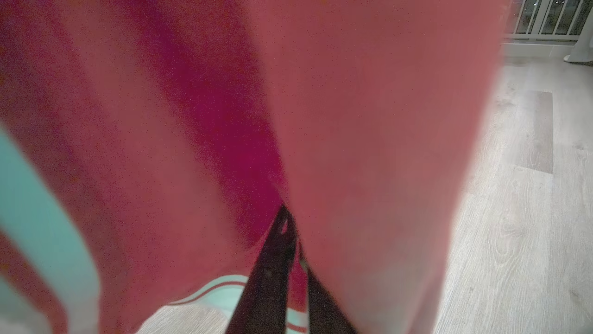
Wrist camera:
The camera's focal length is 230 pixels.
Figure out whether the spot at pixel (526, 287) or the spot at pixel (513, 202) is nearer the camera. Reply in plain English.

Out of the spot at pixel (513, 202) and the spot at pixel (526, 287), closest to the camera is the spot at pixel (526, 287).

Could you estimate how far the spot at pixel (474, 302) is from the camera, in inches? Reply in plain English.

Measured from the camera, the spot at pixel (474, 302) is 22.3 inches away.

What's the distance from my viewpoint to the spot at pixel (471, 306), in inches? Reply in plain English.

The spot at pixel (471, 306) lies at roughly 22.1 inches from the camera.

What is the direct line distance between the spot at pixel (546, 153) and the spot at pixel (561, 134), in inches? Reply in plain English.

The vector from the spot at pixel (546, 153) to the spot at pixel (561, 134) has a length of 10.7 inches.

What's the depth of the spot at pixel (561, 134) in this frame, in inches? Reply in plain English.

The spot at pixel (561, 134) lies at roughly 46.9 inches from the camera.

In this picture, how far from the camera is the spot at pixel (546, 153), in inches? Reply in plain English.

In camera coordinates, the spot at pixel (546, 153) has a depth of 42.4 inches.

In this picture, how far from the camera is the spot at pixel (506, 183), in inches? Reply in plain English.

The spot at pixel (506, 183) lies at roughly 36.6 inches from the camera.

